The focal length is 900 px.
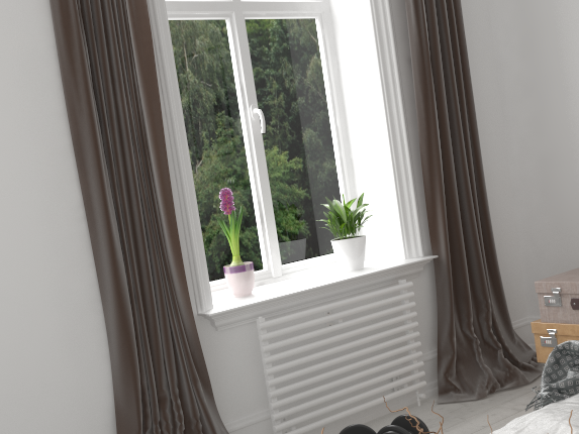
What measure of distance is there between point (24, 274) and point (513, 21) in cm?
282

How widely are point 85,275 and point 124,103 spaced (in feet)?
2.12

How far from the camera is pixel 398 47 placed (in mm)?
4311

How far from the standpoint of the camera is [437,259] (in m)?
4.32

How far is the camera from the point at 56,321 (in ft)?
10.5

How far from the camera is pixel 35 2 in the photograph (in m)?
3.23

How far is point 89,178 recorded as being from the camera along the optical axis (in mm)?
3259

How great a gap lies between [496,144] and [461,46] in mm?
597

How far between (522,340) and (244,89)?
196 centimetres

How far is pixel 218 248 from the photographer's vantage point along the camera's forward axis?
4063 millimetres

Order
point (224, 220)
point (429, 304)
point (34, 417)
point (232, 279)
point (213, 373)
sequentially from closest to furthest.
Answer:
point (34, 417) → point (213, 373) → point (232, 279) → point (224, 220) → point (429, 304)

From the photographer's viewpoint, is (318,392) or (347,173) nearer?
(318,392)

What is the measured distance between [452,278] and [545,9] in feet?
4.67

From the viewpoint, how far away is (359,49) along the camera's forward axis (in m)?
4.36

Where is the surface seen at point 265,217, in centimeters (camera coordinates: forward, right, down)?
(419, -11, 0)

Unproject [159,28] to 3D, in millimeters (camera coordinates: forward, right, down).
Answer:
(3506, -501, -726)

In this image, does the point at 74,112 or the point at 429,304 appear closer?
the point at 74,112

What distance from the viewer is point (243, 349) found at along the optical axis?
3.68 metres

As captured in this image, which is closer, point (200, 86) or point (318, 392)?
point (318, 392)

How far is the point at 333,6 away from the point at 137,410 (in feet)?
7.37

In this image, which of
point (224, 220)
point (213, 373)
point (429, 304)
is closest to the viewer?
point (213, 373)

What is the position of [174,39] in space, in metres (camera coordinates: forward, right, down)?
(3.98, -0.50, -0.78)

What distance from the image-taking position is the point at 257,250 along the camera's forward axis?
4.19 m
